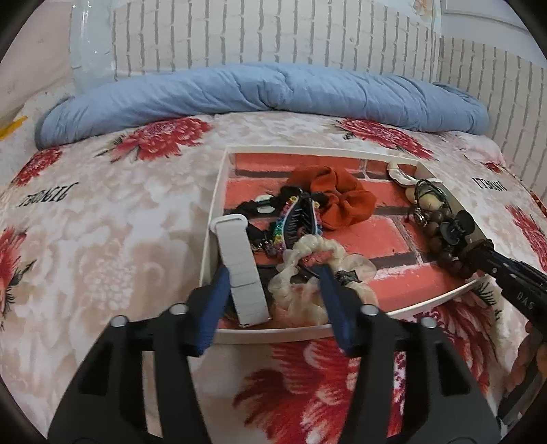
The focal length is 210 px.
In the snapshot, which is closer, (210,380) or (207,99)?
(210,380)

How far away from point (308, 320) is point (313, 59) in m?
1.07

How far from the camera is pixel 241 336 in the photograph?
10.8 cm

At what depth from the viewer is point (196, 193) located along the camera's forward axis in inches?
9.75

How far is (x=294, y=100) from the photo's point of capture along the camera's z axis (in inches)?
20.89

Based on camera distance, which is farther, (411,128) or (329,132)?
(411,128)

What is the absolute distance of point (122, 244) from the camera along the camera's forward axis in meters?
0.17

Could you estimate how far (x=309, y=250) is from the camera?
0.15 m

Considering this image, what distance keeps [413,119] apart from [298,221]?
0.70 meters

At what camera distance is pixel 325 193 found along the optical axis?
0.667ft

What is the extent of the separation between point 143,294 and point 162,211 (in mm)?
105

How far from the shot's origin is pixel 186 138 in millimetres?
399

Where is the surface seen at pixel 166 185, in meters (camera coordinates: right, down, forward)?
(-0.144, -0.043, 0.258)

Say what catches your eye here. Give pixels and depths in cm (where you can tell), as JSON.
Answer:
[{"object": "cream scrunchie", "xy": [308, 273]}, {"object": "orange scrunchie", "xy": [342, 198], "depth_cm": 20.9}, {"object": "rolled blue quilt", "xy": [260, 89], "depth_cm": 50.6}, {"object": "shallow white tray", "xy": [214, 205], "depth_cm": 18.3}]

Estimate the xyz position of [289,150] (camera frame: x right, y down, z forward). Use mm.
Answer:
(23, -94, 286)

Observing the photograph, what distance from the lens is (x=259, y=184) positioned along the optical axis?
263 mm

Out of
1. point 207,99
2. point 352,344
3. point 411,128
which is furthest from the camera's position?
point 411,128

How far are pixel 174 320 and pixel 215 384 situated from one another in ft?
0.24
